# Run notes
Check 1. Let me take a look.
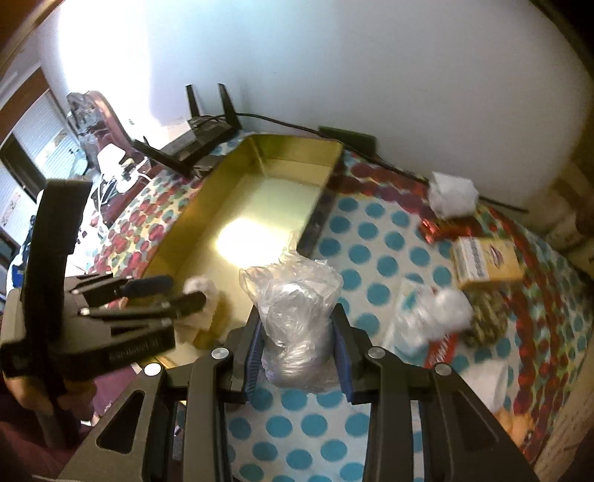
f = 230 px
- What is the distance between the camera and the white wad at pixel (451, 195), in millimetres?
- 206 mm
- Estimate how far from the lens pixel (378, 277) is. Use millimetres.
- 223 mm
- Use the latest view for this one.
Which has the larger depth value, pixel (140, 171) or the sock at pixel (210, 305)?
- pixel (140, 171)
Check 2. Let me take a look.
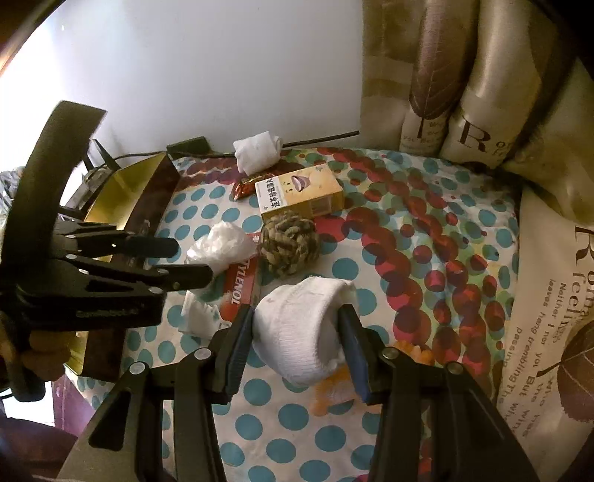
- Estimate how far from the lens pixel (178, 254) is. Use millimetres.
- 246 mm
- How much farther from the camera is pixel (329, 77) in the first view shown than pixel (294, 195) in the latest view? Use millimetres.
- 34 mm
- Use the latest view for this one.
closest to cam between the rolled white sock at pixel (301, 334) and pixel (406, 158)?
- the rolled white sock at pixel (301, 334)
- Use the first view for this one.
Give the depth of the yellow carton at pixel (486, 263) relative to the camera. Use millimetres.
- 174 mm
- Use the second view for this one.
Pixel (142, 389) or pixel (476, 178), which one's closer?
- pixel (142, 389)
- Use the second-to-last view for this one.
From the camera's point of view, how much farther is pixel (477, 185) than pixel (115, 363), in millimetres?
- 164 mm
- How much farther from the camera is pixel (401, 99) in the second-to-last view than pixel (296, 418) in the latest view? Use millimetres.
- 83 mm
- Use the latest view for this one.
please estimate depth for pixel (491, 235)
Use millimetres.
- 188 mm
